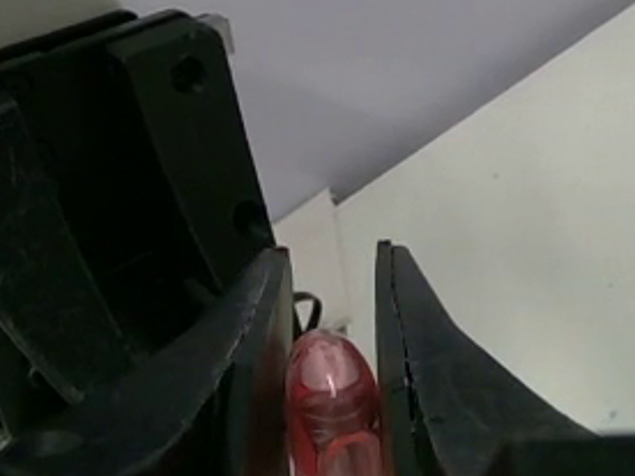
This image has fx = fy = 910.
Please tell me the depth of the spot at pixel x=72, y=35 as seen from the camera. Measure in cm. 19.0
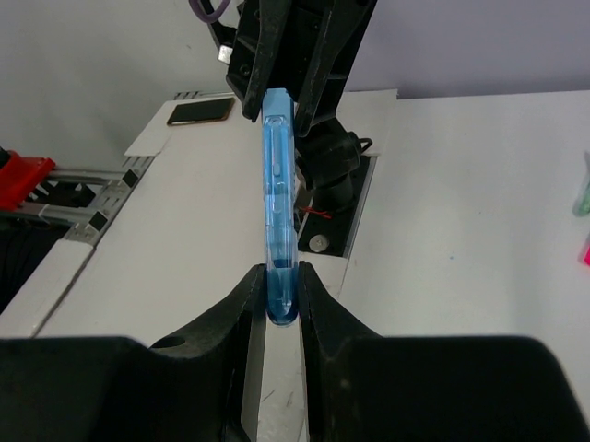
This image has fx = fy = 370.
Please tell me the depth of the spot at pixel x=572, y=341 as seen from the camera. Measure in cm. 37.2
